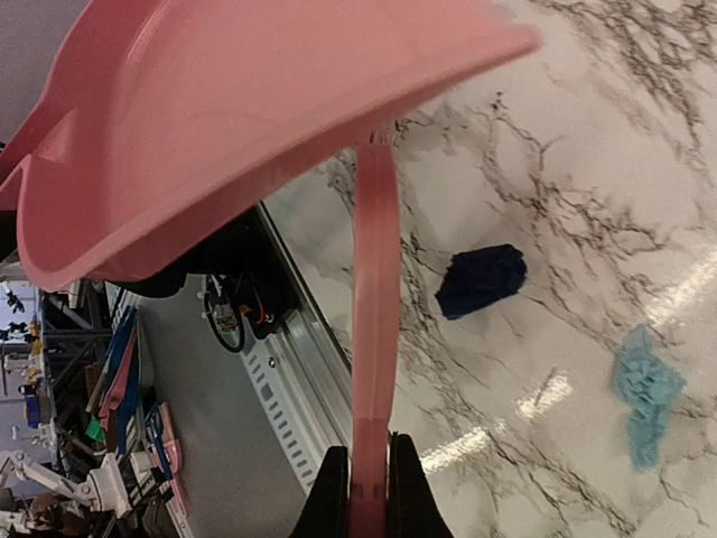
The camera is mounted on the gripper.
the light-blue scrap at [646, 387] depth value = 166 millimetres
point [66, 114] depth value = 107 millimetres
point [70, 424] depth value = 2525 millimetres
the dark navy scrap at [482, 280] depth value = 224 millimetres
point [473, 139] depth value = 248 millimetres
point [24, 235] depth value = 78 millimetres
